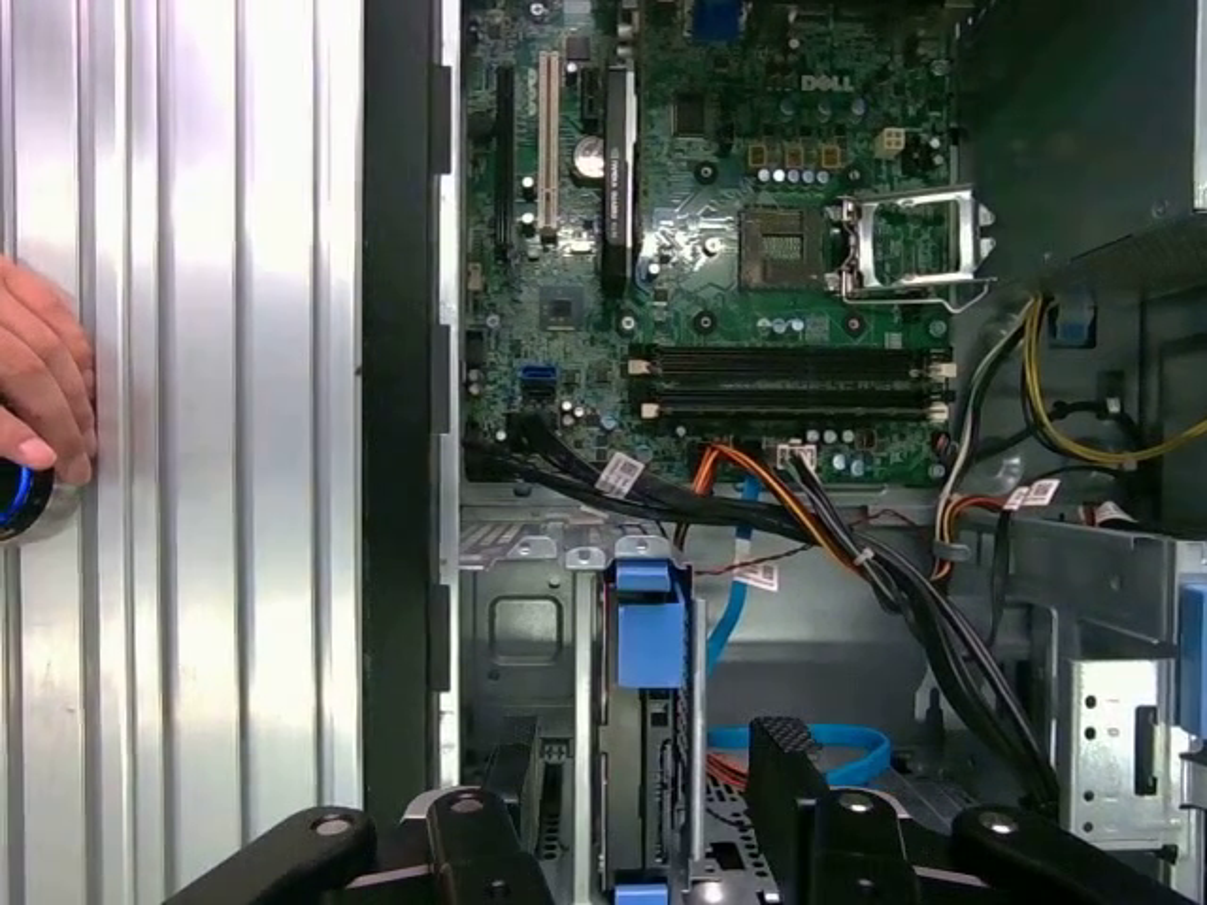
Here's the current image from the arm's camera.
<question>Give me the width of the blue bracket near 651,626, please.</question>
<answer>About 2.1 centimeters, judging by the image.</answer>
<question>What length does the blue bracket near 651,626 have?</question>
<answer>4.0 centimeters, roughly.</answer>
